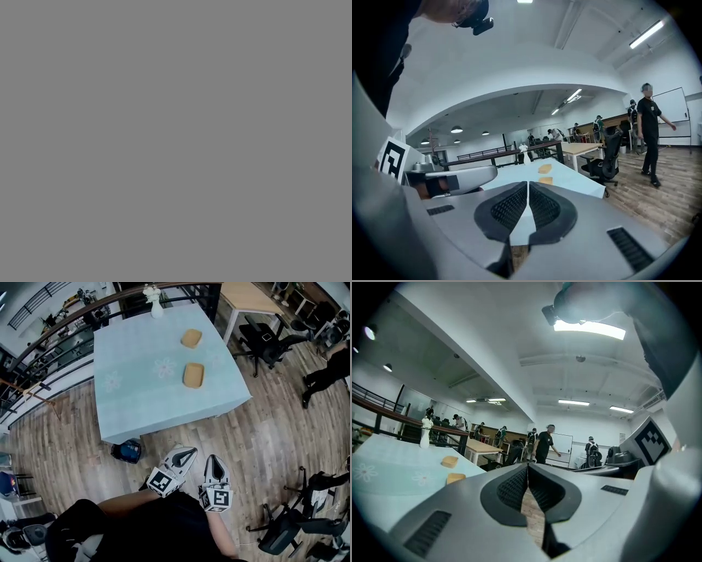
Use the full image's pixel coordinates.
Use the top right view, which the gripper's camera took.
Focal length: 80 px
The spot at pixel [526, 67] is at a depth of 1.43 metres.
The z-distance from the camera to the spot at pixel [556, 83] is 1.45 metres.
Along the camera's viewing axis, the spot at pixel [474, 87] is 1.36 metres out.
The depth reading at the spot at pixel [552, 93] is 4.13 metres.
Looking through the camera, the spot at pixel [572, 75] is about 1.48 metres away.
